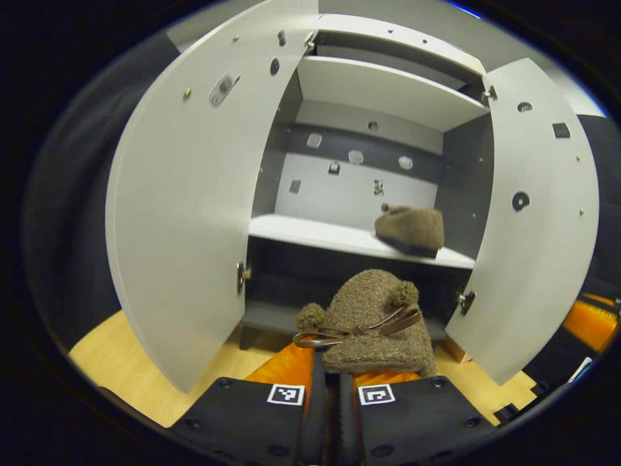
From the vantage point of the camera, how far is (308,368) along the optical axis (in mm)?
85

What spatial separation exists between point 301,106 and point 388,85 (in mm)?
303

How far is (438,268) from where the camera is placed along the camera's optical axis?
515mm

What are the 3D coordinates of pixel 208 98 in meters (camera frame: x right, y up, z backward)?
(-0.102, 0.144, -0.139)

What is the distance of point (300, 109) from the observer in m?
0.587

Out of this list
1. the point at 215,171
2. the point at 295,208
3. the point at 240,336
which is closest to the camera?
the point at 215,171

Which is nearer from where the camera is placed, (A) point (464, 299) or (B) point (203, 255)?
(B) point (203, 255)

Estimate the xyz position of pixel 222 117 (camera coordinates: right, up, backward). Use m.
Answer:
(-0.102, 0.144, -0.181)

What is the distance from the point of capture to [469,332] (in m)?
0.311

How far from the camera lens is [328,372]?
83 mm

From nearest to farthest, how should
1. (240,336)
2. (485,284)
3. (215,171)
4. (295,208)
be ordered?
(215,171)
(485,284)
(240,336)
(295,208)

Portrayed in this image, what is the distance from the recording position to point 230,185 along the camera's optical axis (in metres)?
0.273

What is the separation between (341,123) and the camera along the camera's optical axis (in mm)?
598

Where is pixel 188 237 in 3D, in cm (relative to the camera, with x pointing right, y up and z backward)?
(-13.5, -0.5, -20.0)

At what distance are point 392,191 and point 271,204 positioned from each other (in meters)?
0.385

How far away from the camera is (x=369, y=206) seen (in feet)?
2.121

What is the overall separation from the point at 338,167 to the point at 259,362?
0.653 metres

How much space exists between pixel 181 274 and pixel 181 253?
27 millimetres

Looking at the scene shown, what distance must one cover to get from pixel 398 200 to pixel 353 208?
0.157 meters

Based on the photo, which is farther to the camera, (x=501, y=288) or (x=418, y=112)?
(x=418, y=112)

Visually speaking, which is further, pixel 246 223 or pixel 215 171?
pixel 246 223

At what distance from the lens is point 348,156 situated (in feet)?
1.988

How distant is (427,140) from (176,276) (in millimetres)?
813
